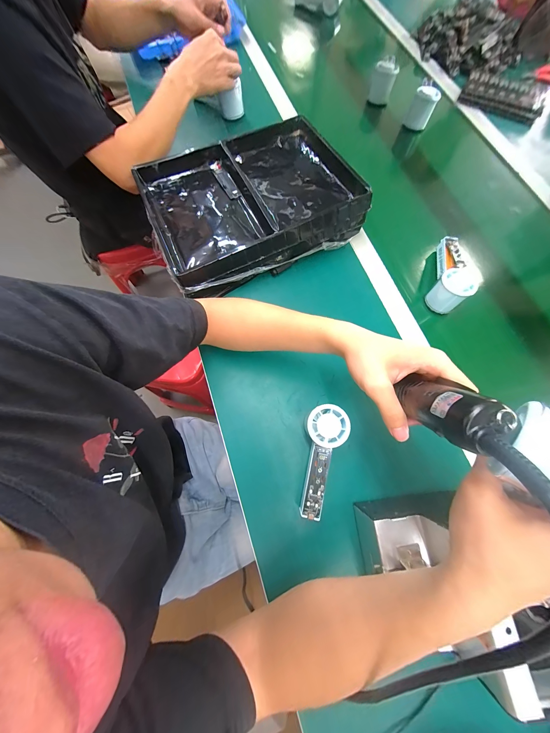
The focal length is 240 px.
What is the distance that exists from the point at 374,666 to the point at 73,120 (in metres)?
0.878

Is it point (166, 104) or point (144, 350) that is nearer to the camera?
point (144, 350)

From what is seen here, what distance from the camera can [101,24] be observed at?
1.983ft

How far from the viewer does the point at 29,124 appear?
496 mm

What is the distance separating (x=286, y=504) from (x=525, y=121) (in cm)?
106.5

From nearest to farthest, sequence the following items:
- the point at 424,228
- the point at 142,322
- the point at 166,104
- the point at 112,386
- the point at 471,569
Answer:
1. the point at 471,569
2. the point at 112,386
3. the point at 142,322
4. the point at 166,104
5. the point at 424,228

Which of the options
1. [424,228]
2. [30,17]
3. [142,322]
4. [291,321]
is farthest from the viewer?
[424,228]

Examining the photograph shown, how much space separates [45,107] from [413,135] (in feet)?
2.664

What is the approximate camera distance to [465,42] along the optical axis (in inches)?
25.63

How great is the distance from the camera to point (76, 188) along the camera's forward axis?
0.631 metres

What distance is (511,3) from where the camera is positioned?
749mm

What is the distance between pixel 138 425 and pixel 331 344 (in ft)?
0.860

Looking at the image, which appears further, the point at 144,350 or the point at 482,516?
the point at 144,350

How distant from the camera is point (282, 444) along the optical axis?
0.377 metres

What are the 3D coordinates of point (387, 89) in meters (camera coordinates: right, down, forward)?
(0.285, -0.701, 0.608)

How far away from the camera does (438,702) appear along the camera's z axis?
286 mm

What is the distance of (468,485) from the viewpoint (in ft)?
0.635

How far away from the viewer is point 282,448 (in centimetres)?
37.6

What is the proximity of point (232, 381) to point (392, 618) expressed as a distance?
0.318 metres

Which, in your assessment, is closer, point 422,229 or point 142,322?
point 142,322

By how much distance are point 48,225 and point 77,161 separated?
6.918ft

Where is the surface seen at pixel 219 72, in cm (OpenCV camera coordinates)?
(-11.3, -59.6, 48.8)

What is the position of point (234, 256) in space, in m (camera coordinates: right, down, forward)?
(-0.067, -0.183, 0.399)
